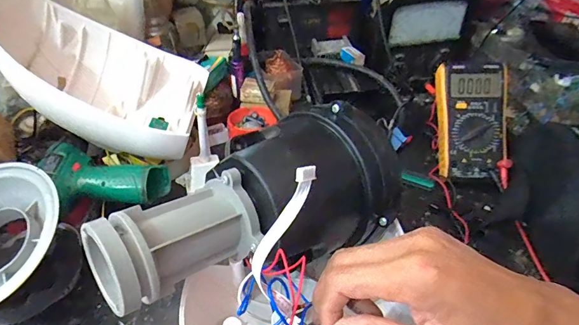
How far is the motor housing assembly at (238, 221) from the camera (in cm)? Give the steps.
Opposite edges: (100, 290), (391, 145)
Actual size: about 25.9 cm
Size in pixels = sqrt((391 - 100)^2 + (290 - 145)^2) = 325 px
Focal length: about 380 px
Distance = focal length * actual size / size in pixels = 380 * 25.9 / 325 = 30.3 cm
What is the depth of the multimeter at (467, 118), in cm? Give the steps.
Opposite edges: (470, 64), (472, 179)
Actual size: about 15.7 cm
Size in pixels = sqrt((472 - 470)^2 + (179 - 64)^2) = 115 px
Distance = focal length * actual size / size in pixels = 380 * 15.7 / 115 = 51.9 cm
